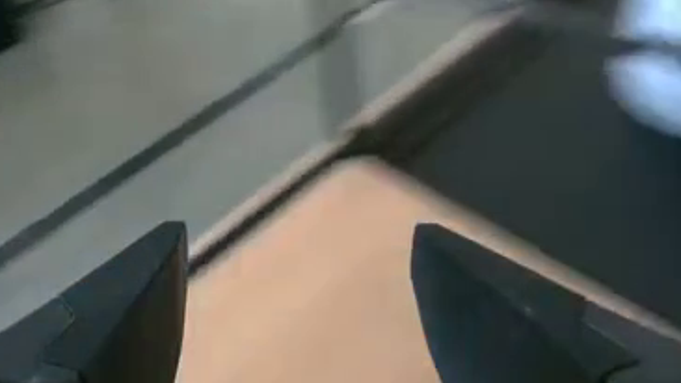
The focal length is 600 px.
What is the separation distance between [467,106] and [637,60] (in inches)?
4.49

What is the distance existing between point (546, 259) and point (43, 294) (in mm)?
1356

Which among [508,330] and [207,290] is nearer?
[508,330]

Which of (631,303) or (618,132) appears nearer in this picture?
(631,303)

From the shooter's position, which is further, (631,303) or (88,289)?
(631,303)

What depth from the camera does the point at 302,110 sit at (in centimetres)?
180.6

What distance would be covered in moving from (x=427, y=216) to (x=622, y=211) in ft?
0.428

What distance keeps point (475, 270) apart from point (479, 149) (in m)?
0.363

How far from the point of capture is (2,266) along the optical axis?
1.488 meters

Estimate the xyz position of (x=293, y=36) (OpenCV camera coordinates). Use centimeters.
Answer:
(-17.0, -54.9, 209.4)

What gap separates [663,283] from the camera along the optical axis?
357 mm

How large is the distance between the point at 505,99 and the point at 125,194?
4.489 ft

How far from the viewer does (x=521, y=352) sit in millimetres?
77

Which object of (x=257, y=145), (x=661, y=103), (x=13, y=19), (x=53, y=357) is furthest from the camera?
(x=13, y=19)

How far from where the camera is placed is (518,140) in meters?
0.444

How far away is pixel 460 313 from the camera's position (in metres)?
0.092

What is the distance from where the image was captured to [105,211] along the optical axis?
1.593 m

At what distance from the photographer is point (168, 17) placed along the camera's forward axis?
229.5 centimetres

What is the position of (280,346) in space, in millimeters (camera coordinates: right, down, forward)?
(-30, 74, 296)

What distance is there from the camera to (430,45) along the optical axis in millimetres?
1962

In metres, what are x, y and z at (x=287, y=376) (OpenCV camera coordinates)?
(-0.026, 0.085, 0.286)

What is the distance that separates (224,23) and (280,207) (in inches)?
78.25

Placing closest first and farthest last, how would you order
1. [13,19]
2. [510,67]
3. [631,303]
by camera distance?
[631,303]
[510,67]
[13,19]
